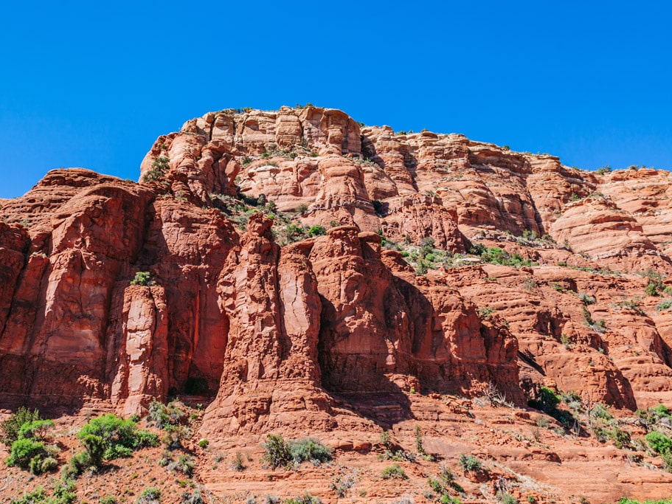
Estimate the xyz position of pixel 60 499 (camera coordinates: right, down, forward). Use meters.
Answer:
(-11.20, 10.05, 25.57)

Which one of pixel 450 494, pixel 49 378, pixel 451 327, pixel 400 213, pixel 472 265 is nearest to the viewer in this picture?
pixel 450 494

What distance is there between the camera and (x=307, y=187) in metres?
76.5

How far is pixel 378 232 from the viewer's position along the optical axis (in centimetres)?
6974

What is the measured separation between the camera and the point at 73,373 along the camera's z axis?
108 ft

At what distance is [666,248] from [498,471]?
5786 centimetres

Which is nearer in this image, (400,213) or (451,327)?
(451,327)

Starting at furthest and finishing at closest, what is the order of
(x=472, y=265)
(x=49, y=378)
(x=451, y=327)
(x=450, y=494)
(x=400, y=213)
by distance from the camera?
1. (x=400, y=213)
2. (x=472, y=265)
3. (x=451, y=327)
4. (x=49, y=378)
5. (x=450, y=494)

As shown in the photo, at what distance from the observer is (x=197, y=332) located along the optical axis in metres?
36.6

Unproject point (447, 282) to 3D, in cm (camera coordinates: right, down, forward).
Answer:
(941, 255, 5484)

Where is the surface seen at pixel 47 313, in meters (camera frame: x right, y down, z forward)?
(-15.54, 3.34, 33.75)

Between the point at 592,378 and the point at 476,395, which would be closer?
the point at 476,395

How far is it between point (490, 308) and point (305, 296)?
22.3m

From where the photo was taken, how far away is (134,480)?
27.1 m

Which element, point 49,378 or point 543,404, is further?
point 543,404

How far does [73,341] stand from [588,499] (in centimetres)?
2668

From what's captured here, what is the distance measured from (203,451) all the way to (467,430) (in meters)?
13.5

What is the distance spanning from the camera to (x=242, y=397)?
31114 mm

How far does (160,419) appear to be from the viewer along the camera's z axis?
1222 inches

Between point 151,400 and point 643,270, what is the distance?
189ft

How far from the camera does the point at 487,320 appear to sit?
142 feet

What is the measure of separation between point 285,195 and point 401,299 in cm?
3842

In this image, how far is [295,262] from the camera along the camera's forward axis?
3591 cm
